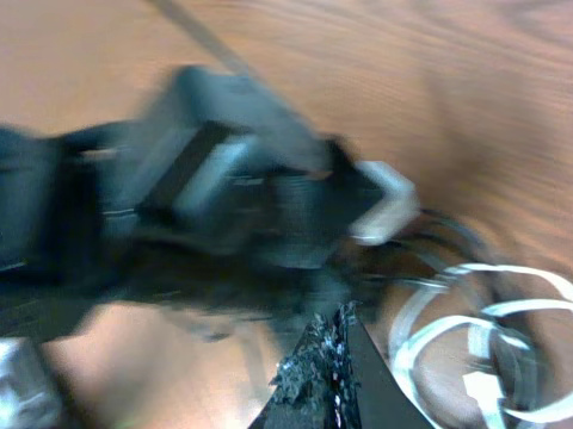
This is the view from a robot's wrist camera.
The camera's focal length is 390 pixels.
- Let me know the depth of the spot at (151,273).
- 18.2 cm
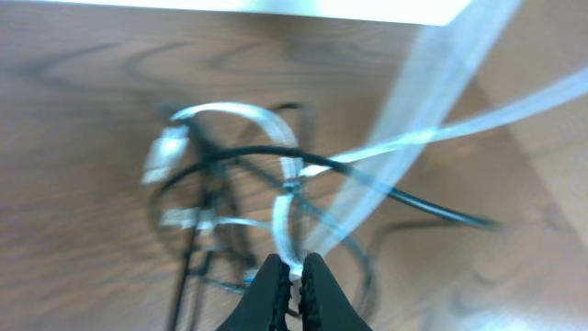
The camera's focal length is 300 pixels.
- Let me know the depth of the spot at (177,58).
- 39.6 cm
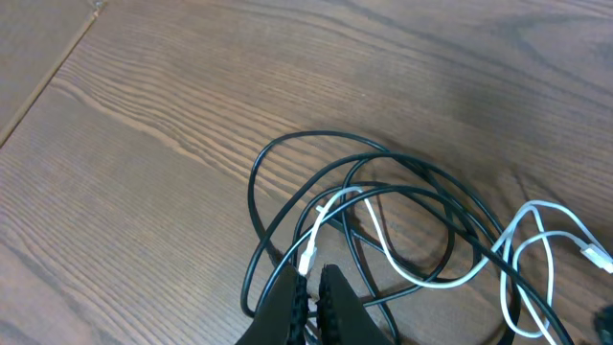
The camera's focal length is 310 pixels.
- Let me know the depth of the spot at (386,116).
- 30.6 cm
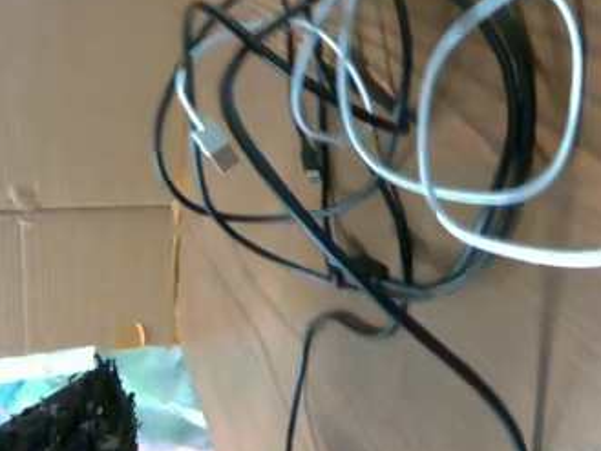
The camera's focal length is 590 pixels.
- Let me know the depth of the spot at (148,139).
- 76.7 cm
